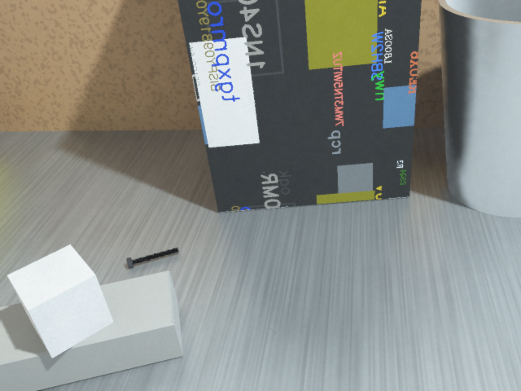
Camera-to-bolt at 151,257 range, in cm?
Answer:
Around 25.1 centimetres.
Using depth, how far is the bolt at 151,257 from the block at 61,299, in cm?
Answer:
Best guess: 7.5 centimetres.
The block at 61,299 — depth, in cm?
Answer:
That's 17.7 centimetres.
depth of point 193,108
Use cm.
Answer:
About 36.0 centimetres from the camera.
